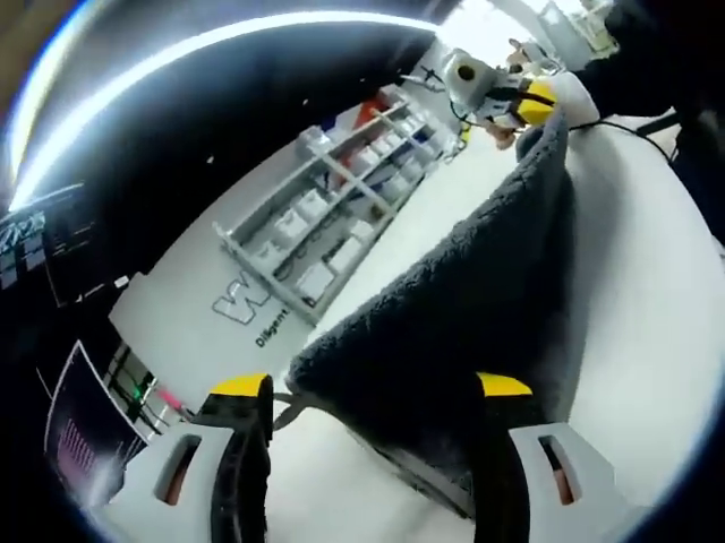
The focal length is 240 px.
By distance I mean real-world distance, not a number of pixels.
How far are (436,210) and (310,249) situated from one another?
7.964 feet

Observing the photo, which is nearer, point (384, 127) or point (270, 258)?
point (270, 258)

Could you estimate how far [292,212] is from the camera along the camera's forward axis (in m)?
2.263

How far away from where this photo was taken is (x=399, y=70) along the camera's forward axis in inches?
160.05

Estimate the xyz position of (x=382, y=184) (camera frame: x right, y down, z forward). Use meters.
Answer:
(0.252, -1.384, 3.693)

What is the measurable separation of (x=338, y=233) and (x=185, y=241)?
2.032 metres

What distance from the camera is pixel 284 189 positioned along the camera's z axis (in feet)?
8.163

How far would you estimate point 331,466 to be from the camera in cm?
22.0

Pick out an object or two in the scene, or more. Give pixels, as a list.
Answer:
- grey towel (453, 316)
- white table (646, 341)

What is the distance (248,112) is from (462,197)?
8.973ft

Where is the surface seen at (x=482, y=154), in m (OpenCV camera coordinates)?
(0.388, -0.392, 0.673)

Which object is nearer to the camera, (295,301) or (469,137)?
(469,137)

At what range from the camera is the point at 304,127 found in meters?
3.276

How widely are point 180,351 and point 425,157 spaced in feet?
14.263

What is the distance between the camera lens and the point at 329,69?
8.207 feet

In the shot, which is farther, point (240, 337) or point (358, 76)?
point (358, 76)

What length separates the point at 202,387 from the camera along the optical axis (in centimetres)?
193.5

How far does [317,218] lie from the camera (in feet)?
7.784
